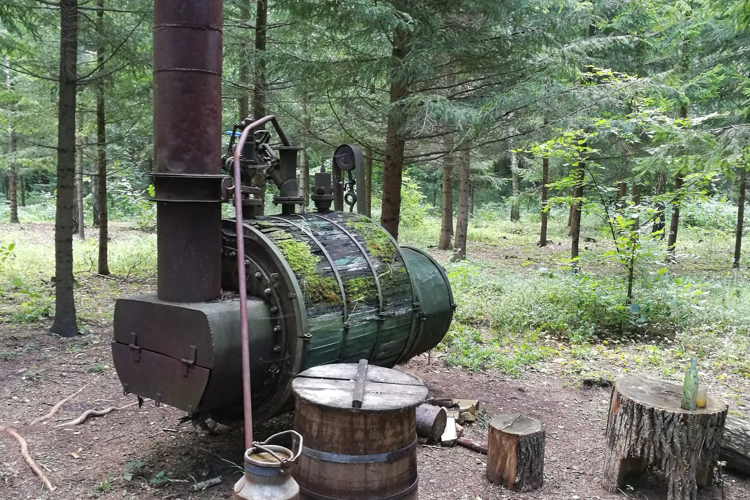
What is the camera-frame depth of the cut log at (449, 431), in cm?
474.2
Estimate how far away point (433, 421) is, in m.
4.633
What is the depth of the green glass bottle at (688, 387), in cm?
389.3
